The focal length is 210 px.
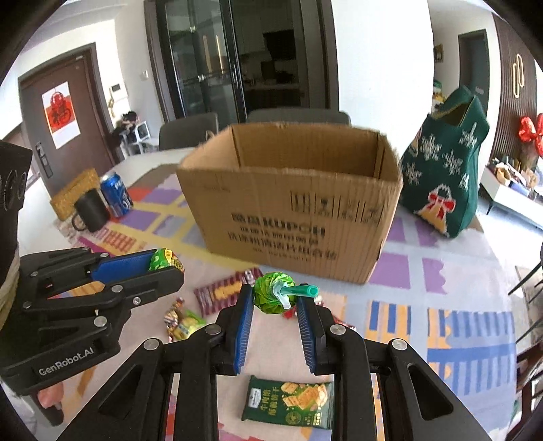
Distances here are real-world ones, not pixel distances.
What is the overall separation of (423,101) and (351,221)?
4.262 ft

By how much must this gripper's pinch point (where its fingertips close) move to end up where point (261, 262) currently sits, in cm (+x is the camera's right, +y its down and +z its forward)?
(-1.8, 0.2, 14.9)

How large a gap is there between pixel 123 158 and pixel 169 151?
1.589m

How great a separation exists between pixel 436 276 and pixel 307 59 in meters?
1.539

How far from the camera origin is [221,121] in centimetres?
156.4

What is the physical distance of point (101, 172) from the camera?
1640 millimetres

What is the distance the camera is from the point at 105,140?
1535mm

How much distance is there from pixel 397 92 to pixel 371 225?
1248mm

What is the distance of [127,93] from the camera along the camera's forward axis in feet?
4.680

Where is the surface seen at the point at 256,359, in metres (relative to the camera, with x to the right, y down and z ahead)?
(-0.020, 0.133, 0.192)

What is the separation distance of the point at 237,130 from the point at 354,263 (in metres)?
0.259

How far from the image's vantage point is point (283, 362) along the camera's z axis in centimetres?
18.7

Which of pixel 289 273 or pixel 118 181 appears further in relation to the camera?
pixel 118 181

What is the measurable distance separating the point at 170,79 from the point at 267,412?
217.1 centimetres

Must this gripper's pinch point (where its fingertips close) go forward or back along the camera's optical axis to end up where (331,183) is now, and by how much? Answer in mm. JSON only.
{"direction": "forward", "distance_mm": 28}

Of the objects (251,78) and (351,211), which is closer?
(351,211)

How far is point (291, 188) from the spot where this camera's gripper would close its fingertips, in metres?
0.089

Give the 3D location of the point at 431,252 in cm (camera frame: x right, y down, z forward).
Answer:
(24.5, 2.9, 26.0)

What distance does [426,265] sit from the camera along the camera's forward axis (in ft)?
0.808

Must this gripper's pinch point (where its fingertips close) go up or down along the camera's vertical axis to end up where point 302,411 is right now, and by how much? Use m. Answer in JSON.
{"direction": "down", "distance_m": 0.127}

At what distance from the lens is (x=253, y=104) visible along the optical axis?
2.994 meters

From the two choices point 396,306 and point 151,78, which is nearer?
point 396,306

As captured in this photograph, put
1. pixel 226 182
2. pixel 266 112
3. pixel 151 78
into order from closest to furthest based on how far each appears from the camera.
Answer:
1. pixel 226 182
2. pixel 266 112
3. pixel 151 78

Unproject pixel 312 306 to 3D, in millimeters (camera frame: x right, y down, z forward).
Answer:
(17, 34, 92)

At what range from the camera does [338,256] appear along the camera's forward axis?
8.57 inches

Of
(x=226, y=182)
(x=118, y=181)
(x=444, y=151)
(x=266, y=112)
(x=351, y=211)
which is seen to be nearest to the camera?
(x=351, y=211)

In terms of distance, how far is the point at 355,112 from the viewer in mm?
1060
